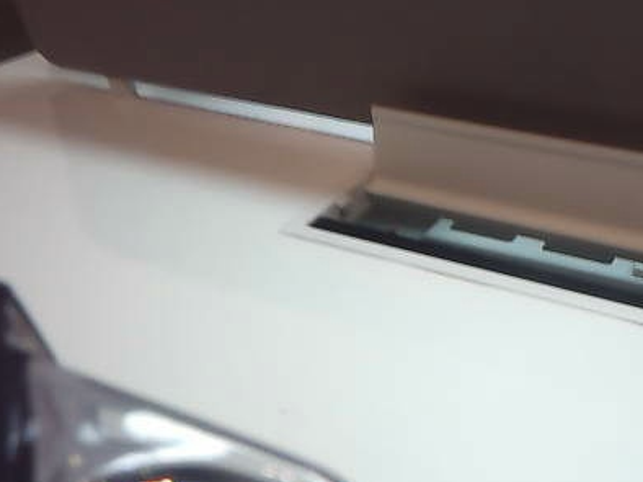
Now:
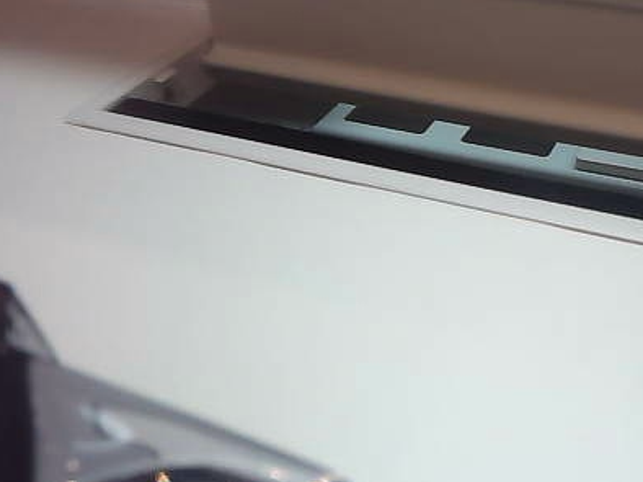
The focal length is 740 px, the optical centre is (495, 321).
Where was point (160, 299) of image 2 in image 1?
[364, 356]
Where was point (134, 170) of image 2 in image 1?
[331, 268]
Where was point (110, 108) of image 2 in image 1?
[306, 222]
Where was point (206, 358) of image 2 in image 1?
[399, 394]
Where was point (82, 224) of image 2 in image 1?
[303, 304]
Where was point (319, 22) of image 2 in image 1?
[454, 167]
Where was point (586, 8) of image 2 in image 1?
out of view
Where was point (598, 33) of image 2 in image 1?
out of view
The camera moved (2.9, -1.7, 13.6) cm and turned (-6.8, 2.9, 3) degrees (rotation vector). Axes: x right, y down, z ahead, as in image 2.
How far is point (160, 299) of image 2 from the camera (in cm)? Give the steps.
In image 1: (364, 356)
Lens distortion: small
Without the rotation = (364, 356) rotated by (6.8, -2.9, -3) degrees = (325, 276)
Parallax in x = 325 - 160 = 165 px
Pixels from centre = 325 - 495 = -170 px
Depth = (focal length * move right - pixels from centre * move ahead) / parallax = (740 * 2.9 - (-170) * 13.6) / 165 = (2146 - (-2312)) / 165 = 4458 / 165 = 27.0 cm
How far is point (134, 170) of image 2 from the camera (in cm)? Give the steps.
In image 1: (331, 268)
Lens distortion: small
Without the rotation = (331, 268) rotated by (6.8, -2.9, -3) degrees = (283, 187)
Parallax in x = 283 - 134 = 149 px
Pixels from centre = 283 - 495 = -212 px
Depth = (focal length * move right - pixels from centre * move ahead) / parallax = (740 * 2.9 - (-212) * 13.6) / 149 = (2146 - (-2883.2)) / 149 = 5029.2 / 149 = 33.8 cm
